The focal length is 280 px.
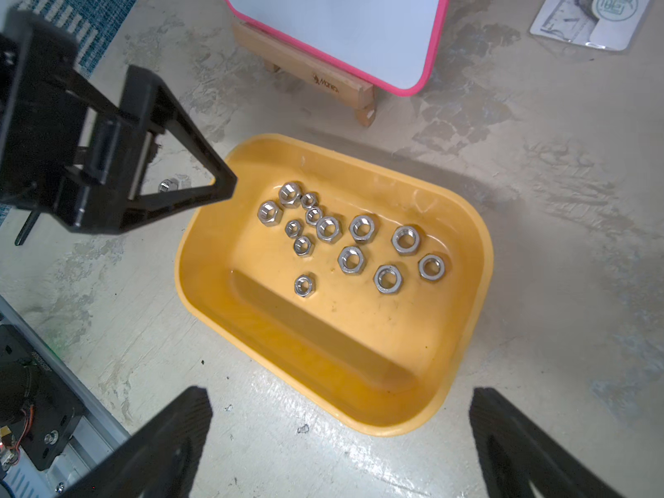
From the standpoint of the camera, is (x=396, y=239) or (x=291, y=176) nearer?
(x=396, y=239)

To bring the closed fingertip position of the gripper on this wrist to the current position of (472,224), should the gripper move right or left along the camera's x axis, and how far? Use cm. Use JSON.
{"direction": "right", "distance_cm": 9.3}

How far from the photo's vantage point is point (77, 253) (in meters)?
0.41

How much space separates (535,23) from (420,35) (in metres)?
0.16

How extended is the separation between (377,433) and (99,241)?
1.419ft

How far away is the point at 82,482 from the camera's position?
62 mm

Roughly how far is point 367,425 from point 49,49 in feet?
0.76

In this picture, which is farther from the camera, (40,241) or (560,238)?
(40,241)

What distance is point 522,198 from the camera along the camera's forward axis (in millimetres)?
243

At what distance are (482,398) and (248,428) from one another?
0.817 feet

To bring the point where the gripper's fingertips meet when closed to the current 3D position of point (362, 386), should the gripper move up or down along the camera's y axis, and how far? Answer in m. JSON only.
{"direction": "down", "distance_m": 0.060}

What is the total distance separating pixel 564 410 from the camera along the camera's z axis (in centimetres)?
20.2

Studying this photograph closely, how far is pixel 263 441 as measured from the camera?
26.5 cm

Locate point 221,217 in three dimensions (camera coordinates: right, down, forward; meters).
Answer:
(-0.110, -0.030, 0.284)

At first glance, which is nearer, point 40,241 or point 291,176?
point 291,176

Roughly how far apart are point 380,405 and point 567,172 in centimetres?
24.1

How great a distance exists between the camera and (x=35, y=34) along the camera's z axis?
4.21 inches

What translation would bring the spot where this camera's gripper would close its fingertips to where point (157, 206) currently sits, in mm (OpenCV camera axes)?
(-92, -70, 49)

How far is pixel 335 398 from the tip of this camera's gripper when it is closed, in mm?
115

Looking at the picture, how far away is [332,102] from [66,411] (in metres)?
0.45

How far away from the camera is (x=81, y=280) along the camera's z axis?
15.43 inches

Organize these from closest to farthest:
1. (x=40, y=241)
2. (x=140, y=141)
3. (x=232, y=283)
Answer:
(x=140, y=141) < (x=232, y=283) < (x=40, y=241)

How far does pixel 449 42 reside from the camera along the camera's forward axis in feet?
0.98

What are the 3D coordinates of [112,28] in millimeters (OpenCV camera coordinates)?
(-402, -377, 521)

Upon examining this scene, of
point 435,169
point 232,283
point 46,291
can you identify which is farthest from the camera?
point 46,291

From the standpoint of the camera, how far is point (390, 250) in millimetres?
266

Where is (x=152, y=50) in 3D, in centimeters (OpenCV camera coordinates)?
(-29.9, -30.7, 47.1)
